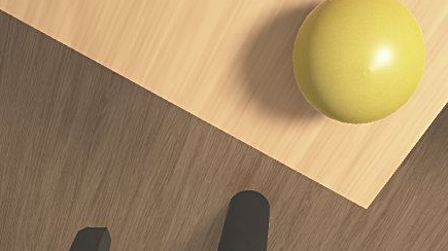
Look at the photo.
how far forward along the gripper's pointing direction is the ball at (358,57) relative to the finger tips
Report lengths in centimeters. Answer: 11.9 centimeters more.
Camera view: the ball at (358,57) left or right of the gripper? Answer: The ball at (358,57)? right.
Tell me the sideways distance I'd have to cover to line up with the spot at (339,94). Report lengths in centimeters. Answer: Roughly 1.9 centimeters right for the spot at (339,94).
